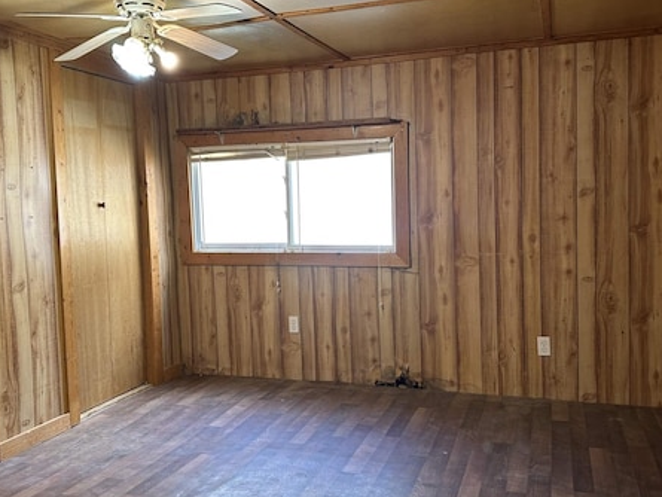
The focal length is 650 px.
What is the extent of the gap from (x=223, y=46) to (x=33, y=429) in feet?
7.82

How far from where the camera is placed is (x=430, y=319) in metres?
4.48

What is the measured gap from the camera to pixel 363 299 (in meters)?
4.64

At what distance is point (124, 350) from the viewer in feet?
15.0

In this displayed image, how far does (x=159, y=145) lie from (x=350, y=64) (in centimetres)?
159

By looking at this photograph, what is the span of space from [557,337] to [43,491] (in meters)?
3.10

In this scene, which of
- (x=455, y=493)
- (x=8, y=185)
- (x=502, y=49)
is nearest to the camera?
(x=455, y=493)

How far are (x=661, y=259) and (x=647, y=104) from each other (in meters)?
0.94

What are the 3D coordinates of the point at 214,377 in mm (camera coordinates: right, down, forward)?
(-894, 992, 5006)

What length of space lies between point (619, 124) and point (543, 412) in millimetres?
1834

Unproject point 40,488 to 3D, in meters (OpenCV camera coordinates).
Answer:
(-1.39, 1.15, 3.11)

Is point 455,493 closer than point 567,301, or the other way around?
point 455,493

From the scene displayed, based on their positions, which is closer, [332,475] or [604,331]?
[332,475]

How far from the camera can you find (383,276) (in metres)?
4.58

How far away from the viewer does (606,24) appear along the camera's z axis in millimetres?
3719

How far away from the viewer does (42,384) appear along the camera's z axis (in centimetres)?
377

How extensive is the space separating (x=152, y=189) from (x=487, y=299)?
8.33ft

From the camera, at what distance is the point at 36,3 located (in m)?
3.12

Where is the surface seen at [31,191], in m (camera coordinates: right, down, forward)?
(-1.71, -0.33, 3.72)

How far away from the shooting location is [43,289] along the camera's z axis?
12.4 feet

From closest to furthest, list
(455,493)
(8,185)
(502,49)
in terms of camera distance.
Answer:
1. (455,493)
2. (8,185)
3. (502,49)

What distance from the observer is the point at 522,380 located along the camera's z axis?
14.1 feet
